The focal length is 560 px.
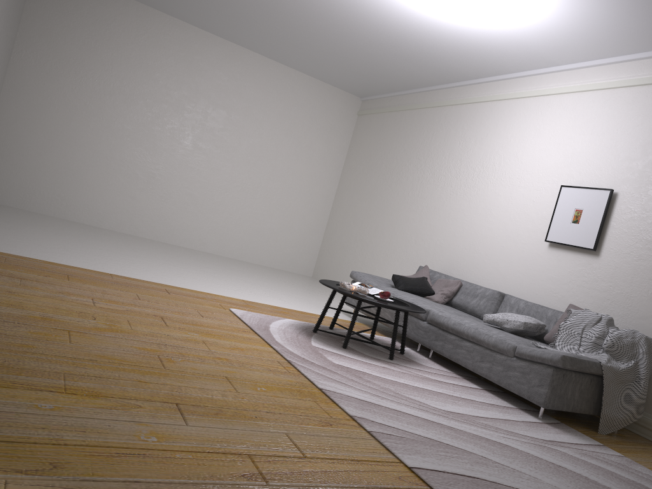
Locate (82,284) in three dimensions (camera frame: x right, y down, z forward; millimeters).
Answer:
(-1921, 287, 4072)

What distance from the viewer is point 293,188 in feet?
30.9

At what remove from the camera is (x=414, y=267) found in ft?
24.2

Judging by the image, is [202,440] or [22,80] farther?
[22,80]

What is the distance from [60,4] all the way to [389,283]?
5.72m

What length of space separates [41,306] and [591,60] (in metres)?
5.26

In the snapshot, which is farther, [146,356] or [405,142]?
[405,142]

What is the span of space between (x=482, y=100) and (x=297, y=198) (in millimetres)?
3718

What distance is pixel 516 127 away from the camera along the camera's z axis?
6374 mm

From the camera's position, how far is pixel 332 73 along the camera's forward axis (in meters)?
8.73

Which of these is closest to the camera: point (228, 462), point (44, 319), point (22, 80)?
point (228, 462)

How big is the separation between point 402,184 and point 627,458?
16.9 ft

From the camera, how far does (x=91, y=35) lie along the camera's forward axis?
771cm

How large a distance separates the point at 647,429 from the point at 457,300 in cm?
213

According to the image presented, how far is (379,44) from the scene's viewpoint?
6.85 meters

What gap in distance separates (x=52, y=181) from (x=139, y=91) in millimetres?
1739

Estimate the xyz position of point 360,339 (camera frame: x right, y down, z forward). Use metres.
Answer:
(0.10, 0.80, 4.80)

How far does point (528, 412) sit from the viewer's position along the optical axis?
159 inches

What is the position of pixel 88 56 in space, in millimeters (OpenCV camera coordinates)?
(-3567, -2577, 7726)

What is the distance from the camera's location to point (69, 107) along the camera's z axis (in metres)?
7.71

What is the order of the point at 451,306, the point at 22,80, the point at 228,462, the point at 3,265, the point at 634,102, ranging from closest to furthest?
the point at 228,462, the point at 3,265, the point at 634,102, the point at 451,306, the point at 22,80

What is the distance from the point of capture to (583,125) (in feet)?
18.3

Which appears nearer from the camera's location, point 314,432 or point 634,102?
point 314,432
